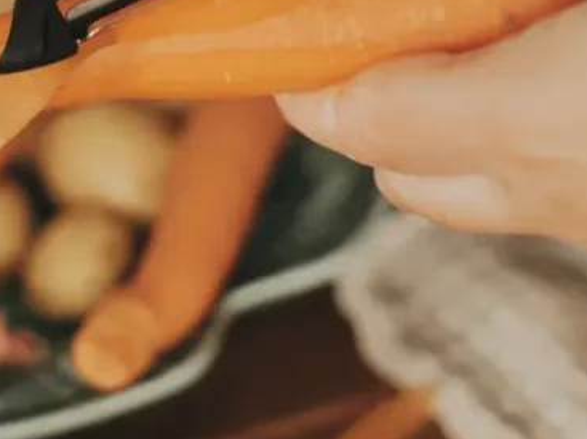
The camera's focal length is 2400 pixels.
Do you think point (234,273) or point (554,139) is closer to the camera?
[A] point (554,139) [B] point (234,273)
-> A
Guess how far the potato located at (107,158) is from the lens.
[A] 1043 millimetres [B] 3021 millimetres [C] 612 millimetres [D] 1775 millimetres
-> C
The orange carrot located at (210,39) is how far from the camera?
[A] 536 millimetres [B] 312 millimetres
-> A
